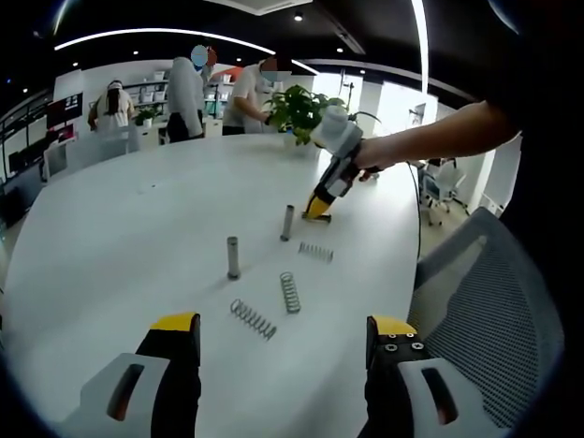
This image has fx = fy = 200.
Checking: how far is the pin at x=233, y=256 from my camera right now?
8.3 inches

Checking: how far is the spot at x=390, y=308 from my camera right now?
8.6 inches

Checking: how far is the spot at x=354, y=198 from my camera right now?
20.3 inches

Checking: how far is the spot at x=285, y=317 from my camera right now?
7.6 inches

